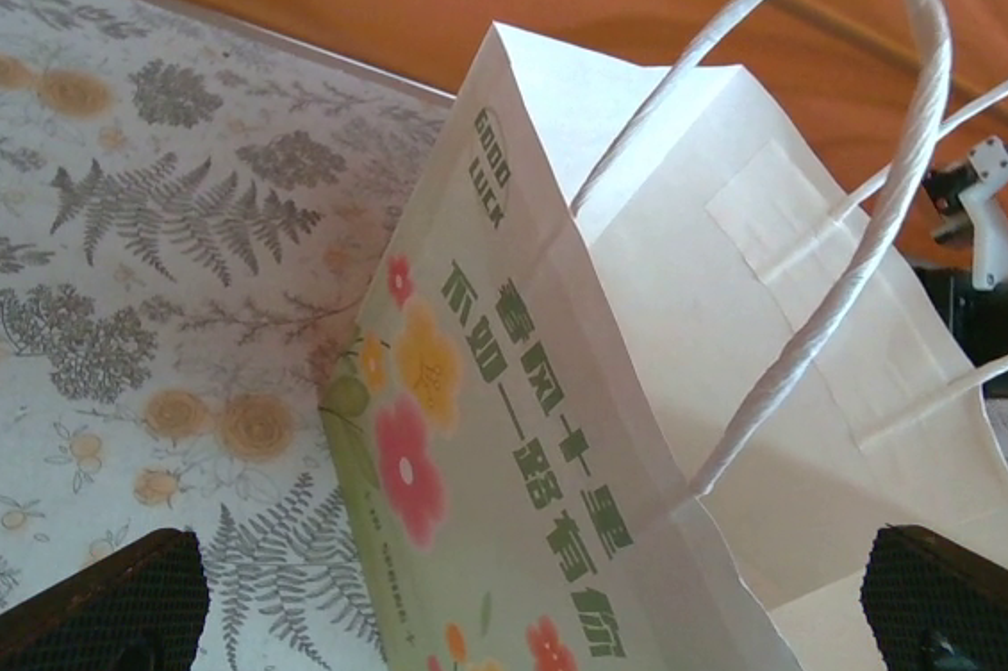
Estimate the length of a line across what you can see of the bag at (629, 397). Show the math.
True size ~ 29.3 cm
Edge pixels: (336, 465), (941, 326)
Size in pixels = sqrt((941 - 336)**2 + (465 - 326)**2) = 621 px
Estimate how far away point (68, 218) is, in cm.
39.4
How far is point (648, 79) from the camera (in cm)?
23.9
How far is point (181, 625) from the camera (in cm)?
9.1
